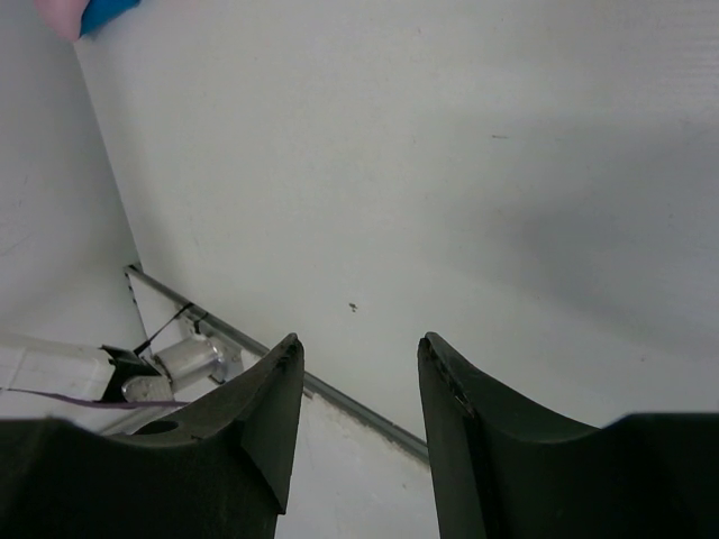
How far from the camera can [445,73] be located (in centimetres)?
26.2

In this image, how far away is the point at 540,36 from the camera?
0.220m

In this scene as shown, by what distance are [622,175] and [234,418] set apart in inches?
8.60

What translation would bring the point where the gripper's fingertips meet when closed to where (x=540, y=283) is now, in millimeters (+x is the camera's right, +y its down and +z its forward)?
(109, -17, 119)

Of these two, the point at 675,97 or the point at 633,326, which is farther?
the point at 633,326

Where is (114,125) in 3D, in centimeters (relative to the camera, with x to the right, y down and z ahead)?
(-37.6, -22.1, 65.5)

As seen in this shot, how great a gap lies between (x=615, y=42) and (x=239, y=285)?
18.28 inches

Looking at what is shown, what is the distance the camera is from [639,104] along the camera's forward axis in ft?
0.664

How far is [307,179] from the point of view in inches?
15.20

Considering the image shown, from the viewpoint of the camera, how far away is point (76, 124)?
2.486 ft

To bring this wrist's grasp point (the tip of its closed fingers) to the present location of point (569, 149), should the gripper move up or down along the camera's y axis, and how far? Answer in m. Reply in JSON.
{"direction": "up", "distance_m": 0.088}

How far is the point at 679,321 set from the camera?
0.731 ft

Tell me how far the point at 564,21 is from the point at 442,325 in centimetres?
20.8

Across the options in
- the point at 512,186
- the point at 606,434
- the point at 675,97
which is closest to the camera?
the point at 606,434

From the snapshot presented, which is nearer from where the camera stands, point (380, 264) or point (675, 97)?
point (675, 97)

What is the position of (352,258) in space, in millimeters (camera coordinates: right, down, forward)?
(-11, -12, 382)

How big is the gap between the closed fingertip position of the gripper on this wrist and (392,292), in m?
0.216

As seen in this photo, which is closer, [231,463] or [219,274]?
[231,463]

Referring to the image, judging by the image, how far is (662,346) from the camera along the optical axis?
23.2 centimetres

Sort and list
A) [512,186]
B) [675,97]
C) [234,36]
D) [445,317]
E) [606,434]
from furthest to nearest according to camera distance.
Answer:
1. [234,36]
2. [445,317]
3. [512,186]
4. [675,97]
5. [606,434]

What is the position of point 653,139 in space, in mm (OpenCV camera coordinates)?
(134, -62, 204)

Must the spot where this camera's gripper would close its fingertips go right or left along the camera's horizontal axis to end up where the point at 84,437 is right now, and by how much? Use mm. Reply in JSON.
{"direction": "left", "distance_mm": 22}

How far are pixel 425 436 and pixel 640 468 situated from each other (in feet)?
1.281

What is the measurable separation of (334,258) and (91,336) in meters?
0.729

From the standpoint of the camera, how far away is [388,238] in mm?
344

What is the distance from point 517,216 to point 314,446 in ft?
1.365

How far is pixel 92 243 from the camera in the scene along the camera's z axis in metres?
0.836
